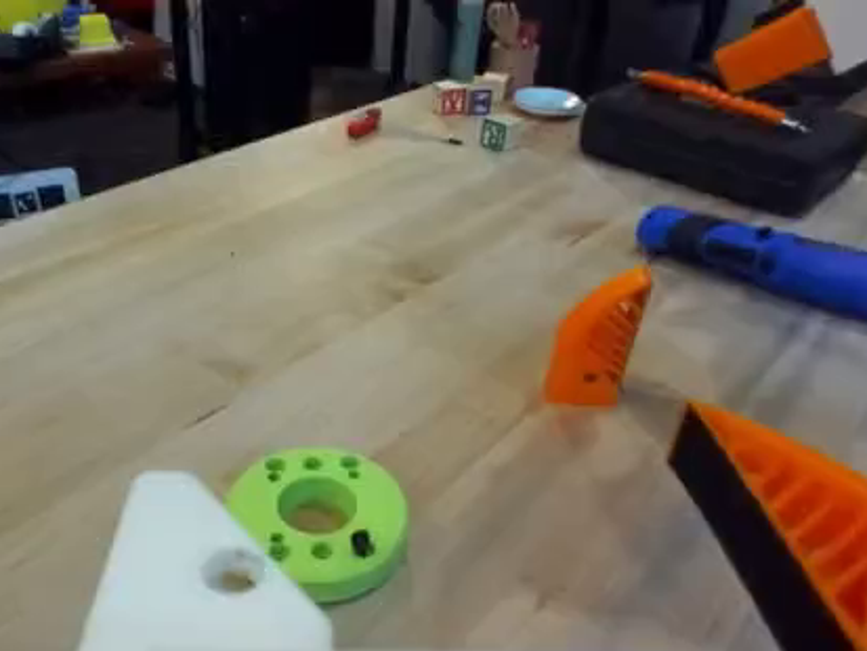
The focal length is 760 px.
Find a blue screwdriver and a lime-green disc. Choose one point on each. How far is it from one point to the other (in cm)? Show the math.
Blue screwdriver: at (861, 284), depth ≈ 53.9 cm
Lime-green disc: at (315, 500), depth ≈ 39.1 cm
Offset across the image ≈ 40.5 cm
Depth offset = 53.9 − 39.1 = 14.8 cm
Total distance = √(offset across the image² + depth offset²) = √(40.5² + 14.8²) = 43.1 cm
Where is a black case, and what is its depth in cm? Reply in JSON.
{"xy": [773, 166], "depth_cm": 68.9}
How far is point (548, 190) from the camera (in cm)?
74.1
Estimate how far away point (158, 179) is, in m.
0.74
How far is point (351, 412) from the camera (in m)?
0.46
